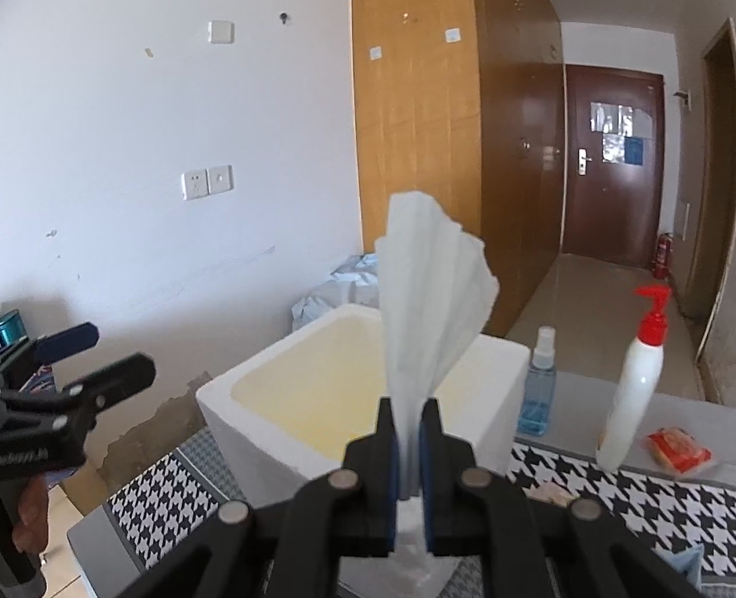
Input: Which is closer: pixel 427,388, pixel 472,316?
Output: pixel 427,388
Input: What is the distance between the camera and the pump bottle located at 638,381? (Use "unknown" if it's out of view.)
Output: 243 mm
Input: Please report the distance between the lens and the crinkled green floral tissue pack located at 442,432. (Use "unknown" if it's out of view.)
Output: unknown
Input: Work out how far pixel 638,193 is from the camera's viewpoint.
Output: 2657 mm
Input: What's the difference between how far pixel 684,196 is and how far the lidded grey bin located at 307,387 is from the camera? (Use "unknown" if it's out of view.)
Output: unknown
